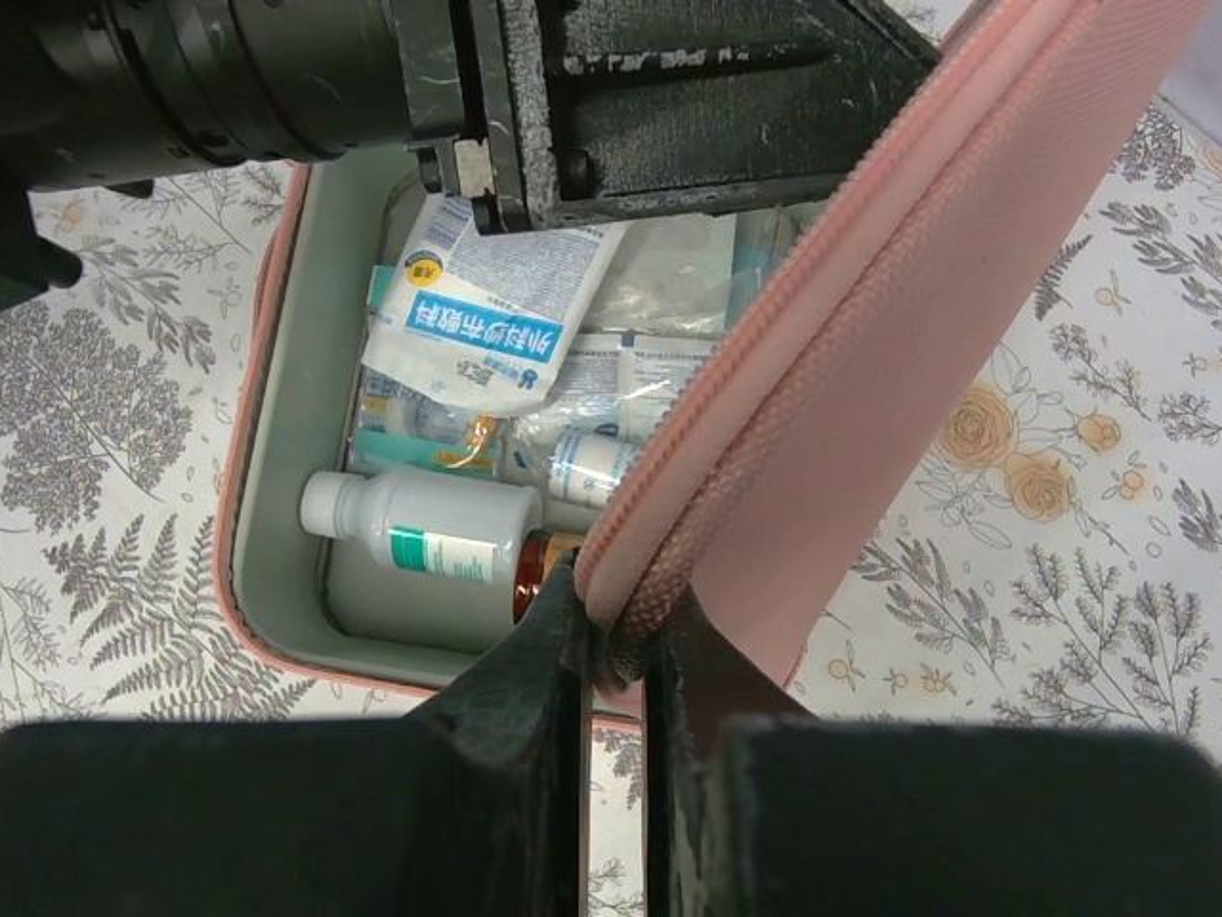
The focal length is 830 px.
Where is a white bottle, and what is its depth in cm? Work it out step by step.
Pixel: (438, 524)
Edges: (411, 570), (427, 473)
Apparent span = √((427 - 411)² + (570 - 473)²) = 98 px
Actual span ≈ 4.2 cm
Depth = focal length · actual span / apparent span = 830 · 4.2 / 98 = 35.6 cm
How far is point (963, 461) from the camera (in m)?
0.38
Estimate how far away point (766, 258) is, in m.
0.38
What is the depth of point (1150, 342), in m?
0.38
